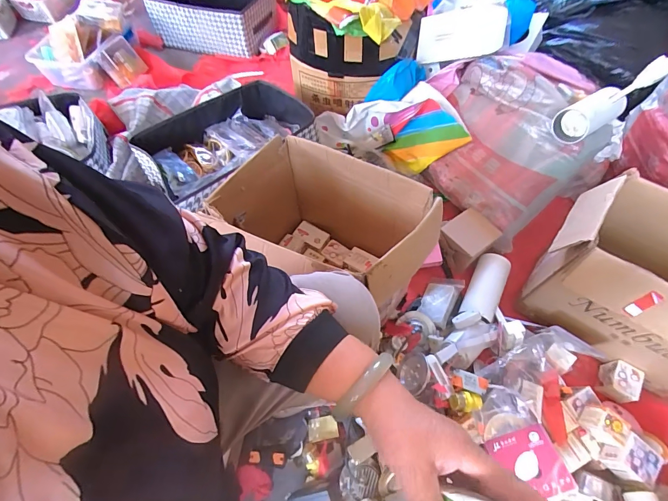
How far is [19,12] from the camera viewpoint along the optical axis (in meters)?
1.76

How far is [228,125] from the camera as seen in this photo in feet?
3.51

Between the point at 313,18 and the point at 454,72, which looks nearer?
the point at 313,18

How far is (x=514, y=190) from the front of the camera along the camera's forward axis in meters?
0.86

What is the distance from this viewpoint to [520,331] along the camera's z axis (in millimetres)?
738

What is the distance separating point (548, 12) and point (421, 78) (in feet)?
1.74

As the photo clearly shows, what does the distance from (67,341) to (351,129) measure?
3.047 ft

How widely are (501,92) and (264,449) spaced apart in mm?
999

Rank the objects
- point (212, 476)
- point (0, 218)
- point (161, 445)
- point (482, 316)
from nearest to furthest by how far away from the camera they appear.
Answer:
1. point (0, 218)
2. point (161, 445)
3. point (212, 476)
4. point (482, 316)

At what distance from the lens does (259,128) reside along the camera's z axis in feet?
3.45

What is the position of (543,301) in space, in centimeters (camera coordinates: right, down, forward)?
(45.8, 11.2, 77.5)

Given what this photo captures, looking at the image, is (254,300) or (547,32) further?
(547,32)

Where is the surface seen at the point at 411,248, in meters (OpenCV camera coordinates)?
(0.125, -0.004, 0.574)

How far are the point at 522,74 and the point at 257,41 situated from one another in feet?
3.54

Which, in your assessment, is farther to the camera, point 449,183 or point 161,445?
point 449,183

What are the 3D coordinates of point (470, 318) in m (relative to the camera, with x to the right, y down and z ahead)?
(0.303, 0.151, 0.787)

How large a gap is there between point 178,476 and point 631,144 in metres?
1.22

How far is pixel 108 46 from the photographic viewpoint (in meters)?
1.47

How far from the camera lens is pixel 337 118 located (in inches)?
40.64

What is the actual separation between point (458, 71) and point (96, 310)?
1.08 meters

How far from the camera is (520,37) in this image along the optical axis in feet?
3.77

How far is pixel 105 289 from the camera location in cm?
22.9

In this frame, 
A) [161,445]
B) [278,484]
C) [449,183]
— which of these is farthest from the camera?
[449,183]
